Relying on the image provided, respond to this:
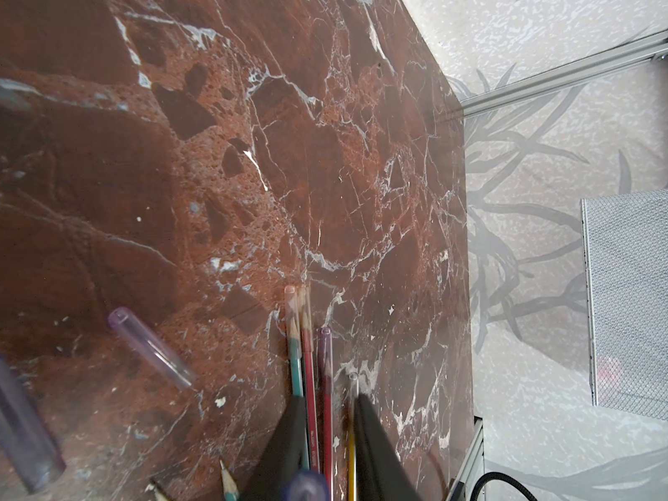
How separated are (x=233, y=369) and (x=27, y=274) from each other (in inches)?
3.95

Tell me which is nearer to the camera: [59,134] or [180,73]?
[59,134]

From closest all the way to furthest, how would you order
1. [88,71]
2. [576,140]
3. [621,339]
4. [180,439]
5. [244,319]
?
1. [88,71]
2. [180,439]
3. [244,319]
4. [621,339]
5. [576,140]

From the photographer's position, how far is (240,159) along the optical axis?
0.173m

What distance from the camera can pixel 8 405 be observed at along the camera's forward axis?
9.4cm

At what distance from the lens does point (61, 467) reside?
10.4 cm

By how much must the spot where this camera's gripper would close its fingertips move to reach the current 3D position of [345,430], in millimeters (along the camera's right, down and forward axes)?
(12, 100, 156)

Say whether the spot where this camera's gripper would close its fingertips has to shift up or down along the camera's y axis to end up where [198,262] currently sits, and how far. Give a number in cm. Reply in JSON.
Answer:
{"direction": "up", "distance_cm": 4.4}

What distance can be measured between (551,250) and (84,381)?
0.781 metres

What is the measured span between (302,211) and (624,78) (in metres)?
0.752

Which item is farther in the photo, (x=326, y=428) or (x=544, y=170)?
(x=544, y=170)

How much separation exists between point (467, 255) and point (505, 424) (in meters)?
0.386

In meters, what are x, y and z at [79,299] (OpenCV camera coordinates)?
(-0.102, 0.018, 0.110)

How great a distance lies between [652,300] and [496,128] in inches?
17.41

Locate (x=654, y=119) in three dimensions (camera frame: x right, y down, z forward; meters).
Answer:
(0.607, -0.233, 0.542)

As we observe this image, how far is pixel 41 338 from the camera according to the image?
101 mm

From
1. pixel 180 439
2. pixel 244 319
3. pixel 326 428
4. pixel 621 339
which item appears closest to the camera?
pixel 180 439

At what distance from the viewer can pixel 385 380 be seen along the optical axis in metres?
0.313

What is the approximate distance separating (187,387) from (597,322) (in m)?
0.647

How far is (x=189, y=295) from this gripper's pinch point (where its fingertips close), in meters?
0.093

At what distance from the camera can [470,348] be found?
0.637 metres

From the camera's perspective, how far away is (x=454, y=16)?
1.576ft

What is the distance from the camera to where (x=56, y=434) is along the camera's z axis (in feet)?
0.339

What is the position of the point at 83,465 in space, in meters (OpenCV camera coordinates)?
(-0.099, 0.080, 0.109)

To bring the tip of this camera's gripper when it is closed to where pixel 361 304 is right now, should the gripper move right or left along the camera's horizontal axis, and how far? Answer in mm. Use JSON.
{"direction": "right", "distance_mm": 29}

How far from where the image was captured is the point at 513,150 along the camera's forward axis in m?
0.675

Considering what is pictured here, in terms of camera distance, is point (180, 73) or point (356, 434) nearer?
point (356, 434)
